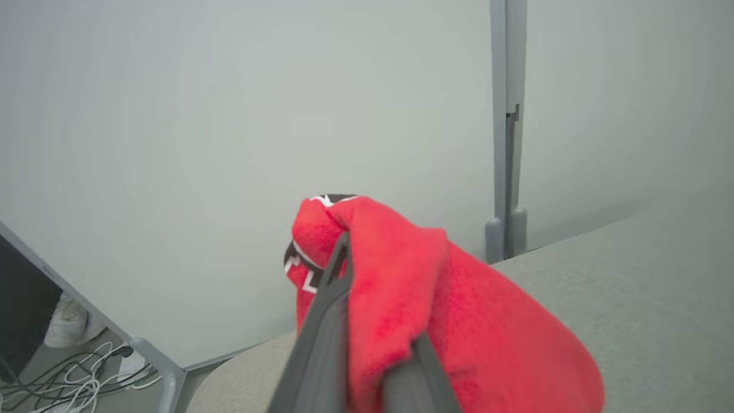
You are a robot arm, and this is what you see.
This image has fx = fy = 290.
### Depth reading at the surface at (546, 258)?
17.1in

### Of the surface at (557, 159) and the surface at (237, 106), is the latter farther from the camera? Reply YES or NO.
NO

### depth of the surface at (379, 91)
20.1in

